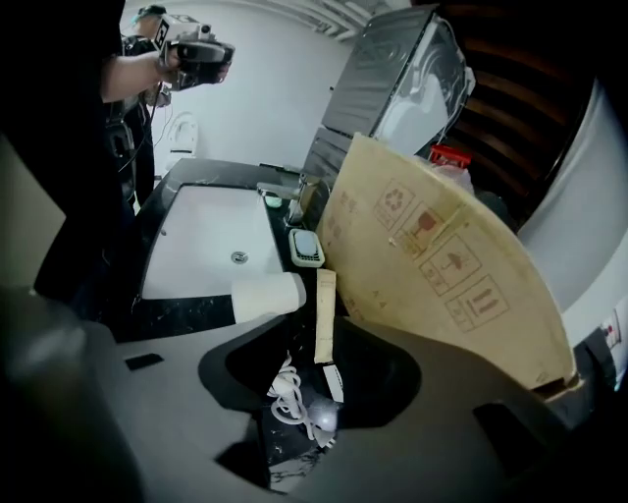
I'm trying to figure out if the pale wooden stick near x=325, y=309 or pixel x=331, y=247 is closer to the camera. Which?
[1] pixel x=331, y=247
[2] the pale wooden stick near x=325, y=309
[2] the pale wooden stick near x=325, y=309
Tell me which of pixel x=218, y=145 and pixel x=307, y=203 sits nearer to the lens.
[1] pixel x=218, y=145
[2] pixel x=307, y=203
[2] pixel x=307, y=203
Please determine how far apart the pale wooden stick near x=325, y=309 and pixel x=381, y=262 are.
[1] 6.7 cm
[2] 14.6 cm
[2] 14.6 cm
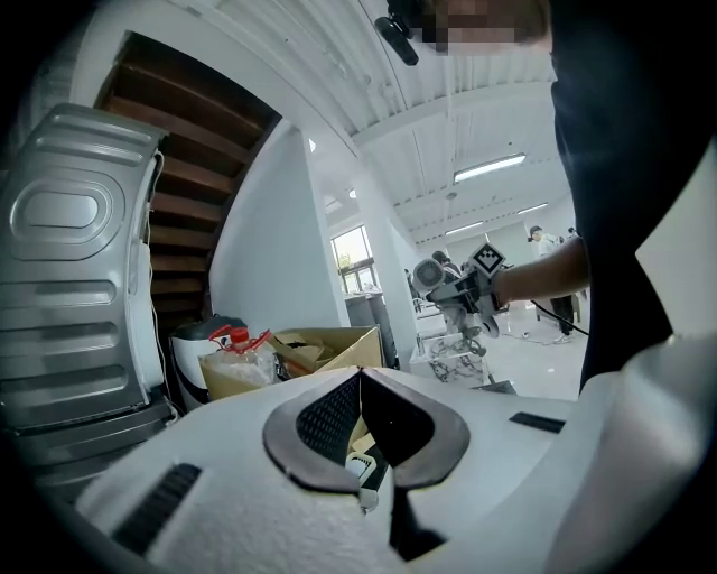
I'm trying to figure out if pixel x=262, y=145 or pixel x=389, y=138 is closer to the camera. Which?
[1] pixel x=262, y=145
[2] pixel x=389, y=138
[1] pixel x=262, y=145
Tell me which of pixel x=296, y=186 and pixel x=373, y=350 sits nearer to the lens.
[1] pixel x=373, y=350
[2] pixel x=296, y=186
[1] pixel x=373, y=350
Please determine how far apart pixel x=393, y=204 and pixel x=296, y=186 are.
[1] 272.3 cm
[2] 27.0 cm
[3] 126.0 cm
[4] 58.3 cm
[1] 272.3 cm
